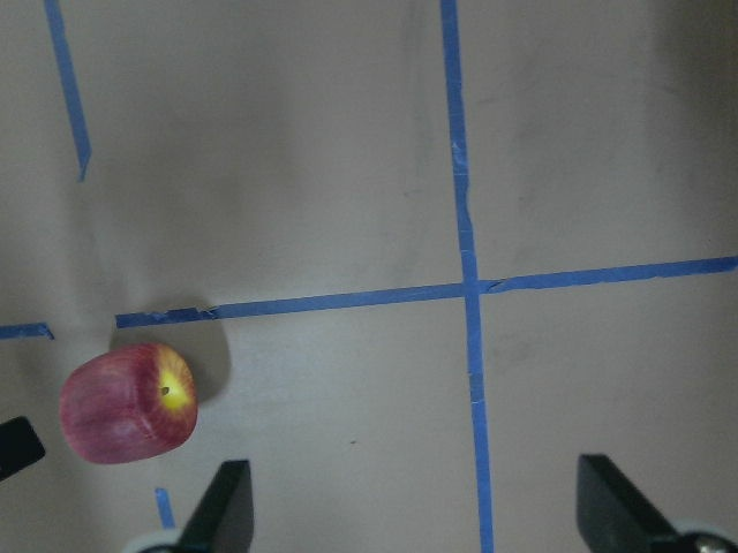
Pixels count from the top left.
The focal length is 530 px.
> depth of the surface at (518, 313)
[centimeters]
36.3
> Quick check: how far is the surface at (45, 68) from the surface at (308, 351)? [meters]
0.249
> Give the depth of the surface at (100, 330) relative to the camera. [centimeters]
38.0
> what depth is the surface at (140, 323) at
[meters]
0.377
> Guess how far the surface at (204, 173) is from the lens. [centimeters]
34.8
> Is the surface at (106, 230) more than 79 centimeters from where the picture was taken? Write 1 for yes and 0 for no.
0
